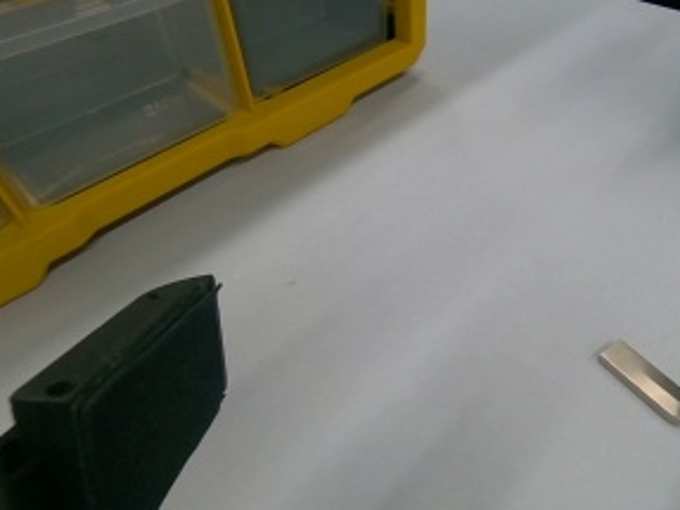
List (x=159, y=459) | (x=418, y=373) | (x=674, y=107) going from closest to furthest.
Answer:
(x=159, y=459) < (x=418, y=373) < (x=674, y=107)

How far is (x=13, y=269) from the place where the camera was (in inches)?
9.25

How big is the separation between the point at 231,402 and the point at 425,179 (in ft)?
0.50

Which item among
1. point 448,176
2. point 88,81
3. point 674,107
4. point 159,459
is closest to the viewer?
point 159,459

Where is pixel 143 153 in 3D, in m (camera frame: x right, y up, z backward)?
(-0.095, 0.050, -0.265)

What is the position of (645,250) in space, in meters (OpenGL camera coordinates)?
(0.143, 0.002, -0.224)

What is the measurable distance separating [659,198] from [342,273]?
0.551 ft

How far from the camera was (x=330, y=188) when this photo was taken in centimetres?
27.7

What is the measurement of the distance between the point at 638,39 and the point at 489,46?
0.12 metres

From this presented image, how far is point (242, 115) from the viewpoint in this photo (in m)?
0.29

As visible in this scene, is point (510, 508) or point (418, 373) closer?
point (510, 508)

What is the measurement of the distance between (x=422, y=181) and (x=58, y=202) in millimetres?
173

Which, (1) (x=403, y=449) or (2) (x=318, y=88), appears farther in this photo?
(2) (x=318, y=88)

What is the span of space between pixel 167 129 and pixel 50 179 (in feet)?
0.18

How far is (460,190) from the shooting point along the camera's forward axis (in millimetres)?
266

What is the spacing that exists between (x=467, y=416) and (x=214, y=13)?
0.701 ft

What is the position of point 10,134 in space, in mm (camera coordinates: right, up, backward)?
(-130, 48, -223)

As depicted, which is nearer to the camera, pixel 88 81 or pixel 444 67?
pixel 88 81

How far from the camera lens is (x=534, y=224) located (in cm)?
24.4

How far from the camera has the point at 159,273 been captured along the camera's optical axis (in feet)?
0.81

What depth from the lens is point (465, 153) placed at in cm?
28.9

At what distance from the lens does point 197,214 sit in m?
0.27

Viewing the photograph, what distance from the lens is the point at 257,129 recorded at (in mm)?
286
